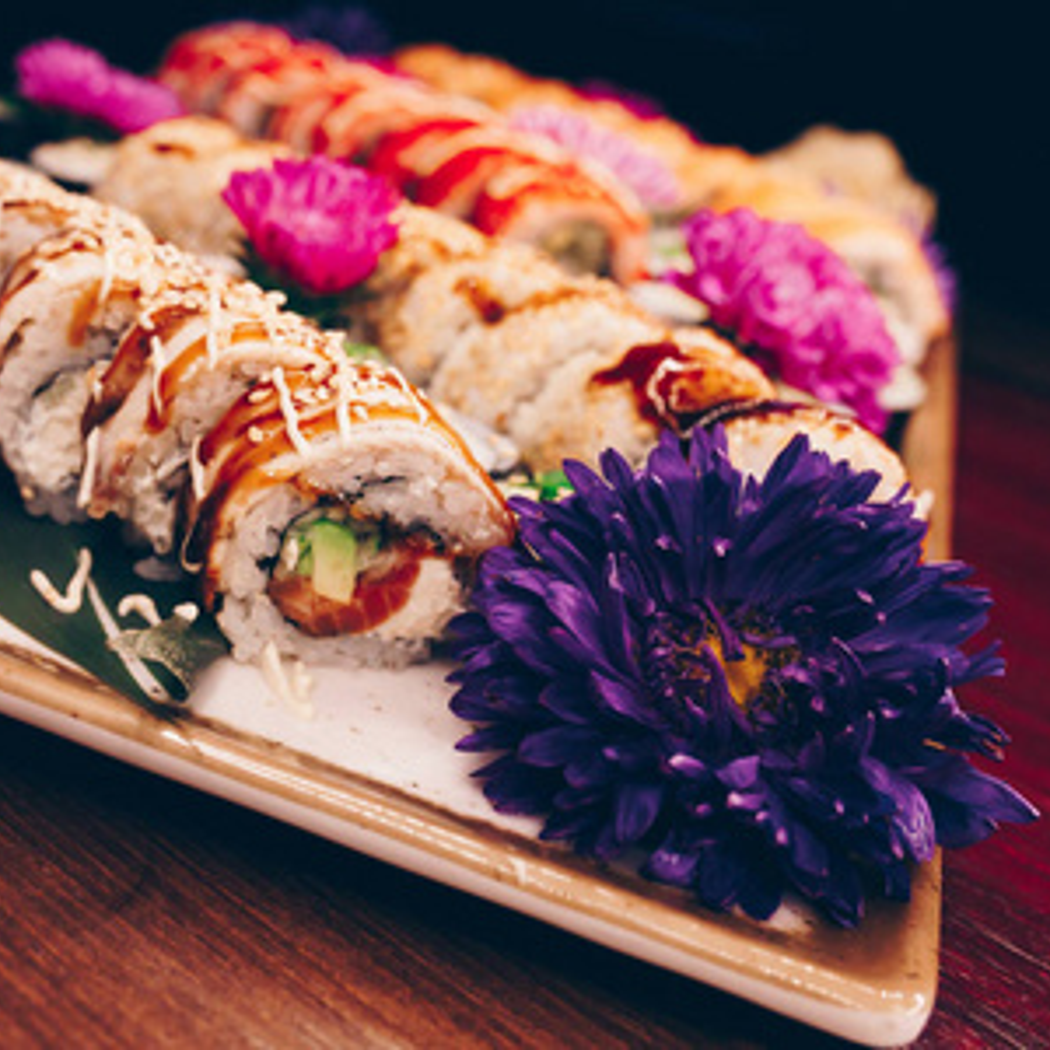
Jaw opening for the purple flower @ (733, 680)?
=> 8.0 centimeters
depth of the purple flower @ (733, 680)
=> 18.3 centimeters
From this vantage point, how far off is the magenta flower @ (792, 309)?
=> 29.6 centimeters
